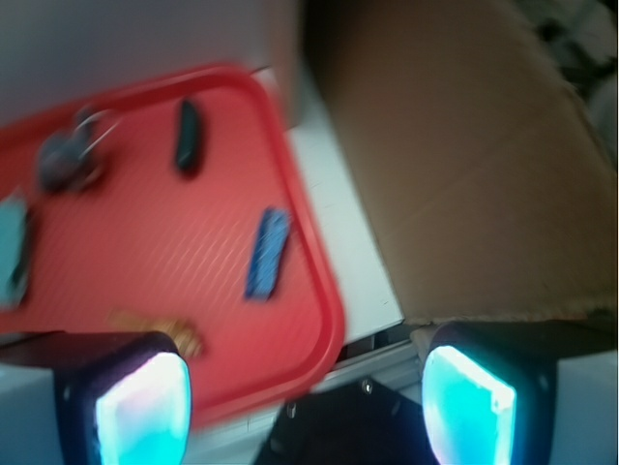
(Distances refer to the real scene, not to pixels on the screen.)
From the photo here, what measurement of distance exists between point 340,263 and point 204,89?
0.746 feet

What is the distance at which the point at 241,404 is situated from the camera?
253 millimetres

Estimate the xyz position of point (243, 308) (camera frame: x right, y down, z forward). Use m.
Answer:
(-0.045, 0.063, 0.284)

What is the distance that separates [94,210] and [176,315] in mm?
130

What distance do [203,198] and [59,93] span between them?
175mm

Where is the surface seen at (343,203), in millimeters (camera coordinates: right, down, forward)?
(49, -32, 312)

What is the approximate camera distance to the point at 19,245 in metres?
0.28

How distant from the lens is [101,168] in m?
0.30

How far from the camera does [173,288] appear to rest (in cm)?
28.4

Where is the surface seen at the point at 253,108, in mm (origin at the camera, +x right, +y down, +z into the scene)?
(-42, -134, 330)

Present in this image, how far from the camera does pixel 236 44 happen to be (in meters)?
0.31

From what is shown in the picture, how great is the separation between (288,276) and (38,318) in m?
0.23

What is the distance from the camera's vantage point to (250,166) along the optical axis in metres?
0.32

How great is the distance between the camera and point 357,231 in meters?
0.31

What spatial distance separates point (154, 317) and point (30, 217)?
16.1cm

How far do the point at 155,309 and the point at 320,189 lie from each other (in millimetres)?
189

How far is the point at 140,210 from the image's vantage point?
0.30m

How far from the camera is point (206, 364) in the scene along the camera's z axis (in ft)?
0.89
